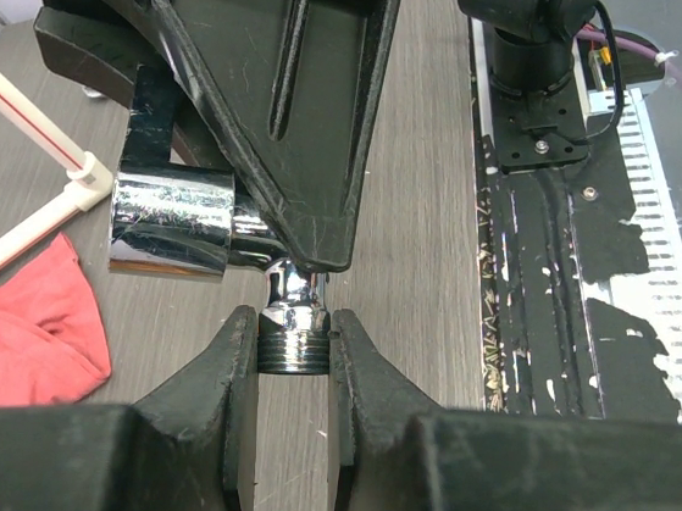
Report the depth value at the surface at (149, 303). Answer in mm. Digits only.
Answer:
480
State how much farther from the camera the surface at (493, 85) is than the surface at (394, 332). Answer in mm. Digits only.
Answer:
72
Which is the far one, the surface at (128, 195) or the surface at (542, 375)?
Answer:
surface at (542, 375)
What's the distance to the surface at (554, 309) from the camera position, in mm? Digits only.
Answer:
395
What distance is the surface at (83, 164) from the camera at, in mm? Digits only.
Answer:
513
The surface at (394, 332) from the surface at (83, 164), distance, in mm? Digits only.
Answer:
352
Based on this photo, what's the distance between the surface at (554, 309) and the surface at (149, 303), in mm? Digits only.
Answer:
344
